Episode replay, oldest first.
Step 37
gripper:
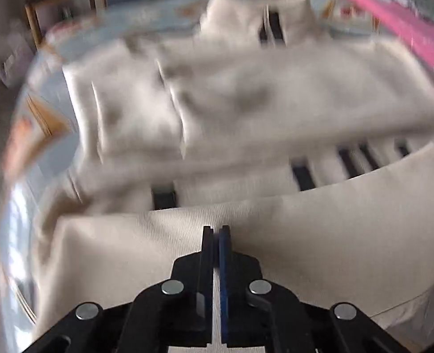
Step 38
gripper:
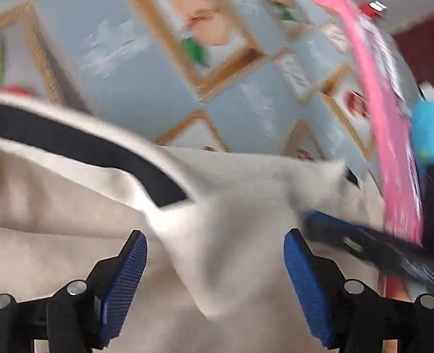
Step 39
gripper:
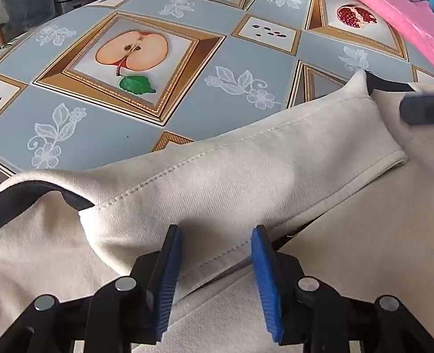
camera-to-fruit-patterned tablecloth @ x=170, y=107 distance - 18.8 cm
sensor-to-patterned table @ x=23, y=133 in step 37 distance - 24.7 cm
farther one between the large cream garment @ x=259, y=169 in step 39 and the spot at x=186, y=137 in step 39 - The spot at x=186, y=137 in step 39
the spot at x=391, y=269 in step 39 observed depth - 12.2 cm
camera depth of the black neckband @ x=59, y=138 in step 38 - 11.5 cm
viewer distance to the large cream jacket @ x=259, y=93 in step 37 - 25.6 cm
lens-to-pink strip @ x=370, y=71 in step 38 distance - 48.3 cm
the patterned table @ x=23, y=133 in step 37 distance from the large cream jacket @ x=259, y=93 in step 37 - 26.0 cm
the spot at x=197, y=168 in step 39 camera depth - 12.4 cm
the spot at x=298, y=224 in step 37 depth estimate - 14.6 cm
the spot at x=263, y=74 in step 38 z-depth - 27.4 cm
